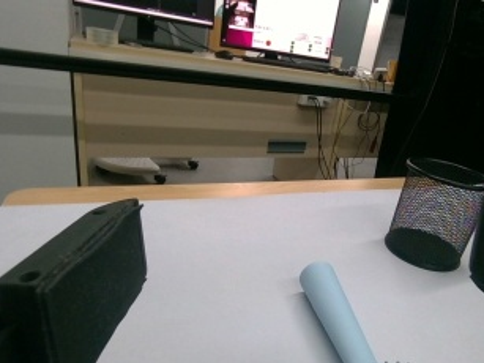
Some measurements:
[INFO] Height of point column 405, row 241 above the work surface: 19 mm.
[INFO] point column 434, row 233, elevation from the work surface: 39 mm.
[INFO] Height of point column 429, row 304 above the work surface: 0 mm.
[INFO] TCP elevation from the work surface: 134 mm.
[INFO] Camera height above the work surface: 179 mm.
